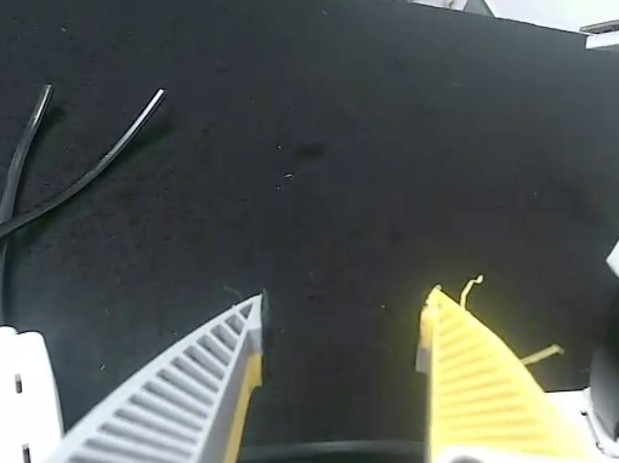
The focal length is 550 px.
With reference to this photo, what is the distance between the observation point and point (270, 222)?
0.258 m

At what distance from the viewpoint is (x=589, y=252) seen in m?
0.293

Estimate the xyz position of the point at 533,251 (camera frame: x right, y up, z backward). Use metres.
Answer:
(0.115, -0.010, -0.283)

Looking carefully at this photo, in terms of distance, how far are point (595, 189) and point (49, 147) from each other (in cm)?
30.2

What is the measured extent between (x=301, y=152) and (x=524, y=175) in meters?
0.136

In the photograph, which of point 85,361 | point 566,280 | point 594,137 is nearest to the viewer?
point 85,361

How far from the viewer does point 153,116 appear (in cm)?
28.6

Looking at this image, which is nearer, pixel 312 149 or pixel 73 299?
pixel 73 299

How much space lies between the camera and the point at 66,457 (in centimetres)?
7.7

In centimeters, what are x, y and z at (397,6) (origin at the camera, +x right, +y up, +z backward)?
(6.9, 17.5, -42.3)

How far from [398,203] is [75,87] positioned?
0.178 metres

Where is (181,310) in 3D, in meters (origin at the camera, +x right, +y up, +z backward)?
(-0.050, -0.031, -0.220)

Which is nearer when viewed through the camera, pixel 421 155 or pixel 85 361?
pixel 85 361

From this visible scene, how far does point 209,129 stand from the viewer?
0.289 m

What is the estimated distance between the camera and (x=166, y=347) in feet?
0.685

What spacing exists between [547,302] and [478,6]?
0.915 meters

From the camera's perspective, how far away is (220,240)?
24.5cm

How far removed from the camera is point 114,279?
0.730 feet

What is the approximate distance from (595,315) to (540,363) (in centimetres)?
4.7

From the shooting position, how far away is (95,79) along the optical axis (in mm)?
295

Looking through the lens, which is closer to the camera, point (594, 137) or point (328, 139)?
point (328, 139)

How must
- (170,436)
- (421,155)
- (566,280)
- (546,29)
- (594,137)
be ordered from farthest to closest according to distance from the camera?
(546,29)
(594,137)
(421,155)
(566,280)
(170,436)

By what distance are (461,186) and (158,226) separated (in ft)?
0.538
